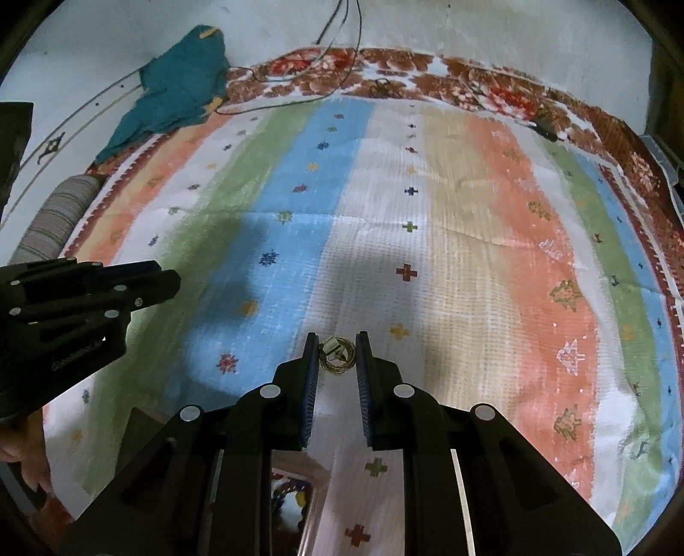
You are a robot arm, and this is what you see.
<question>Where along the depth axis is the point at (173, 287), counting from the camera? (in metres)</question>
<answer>0.137 metres.</answer>
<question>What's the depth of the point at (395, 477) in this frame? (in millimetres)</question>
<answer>150 millimetres.</answer>
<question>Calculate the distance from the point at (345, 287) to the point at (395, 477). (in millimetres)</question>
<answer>171 millimetres.</answer>
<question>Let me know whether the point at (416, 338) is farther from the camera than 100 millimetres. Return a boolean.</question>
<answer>True</answer>
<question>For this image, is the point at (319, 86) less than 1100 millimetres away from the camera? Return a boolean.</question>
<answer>True</answer>
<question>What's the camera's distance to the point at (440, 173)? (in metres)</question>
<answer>0.332 metres.</answer>
